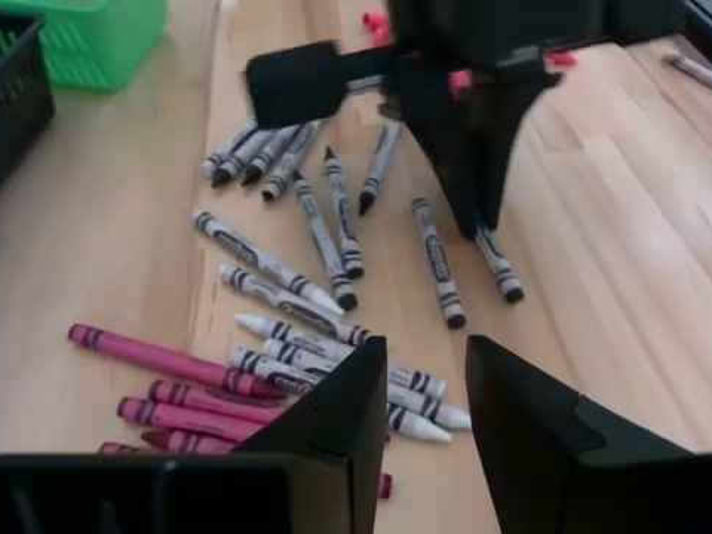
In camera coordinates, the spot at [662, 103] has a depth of 0.33 metres.
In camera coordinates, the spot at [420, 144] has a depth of 0.22 metres.
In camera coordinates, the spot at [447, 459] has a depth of 0.18 metres.
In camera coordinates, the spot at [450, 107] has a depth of 0.20 metres.
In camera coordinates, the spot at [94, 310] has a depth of 0.21 metres.
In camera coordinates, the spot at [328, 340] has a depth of 0.20 metres.
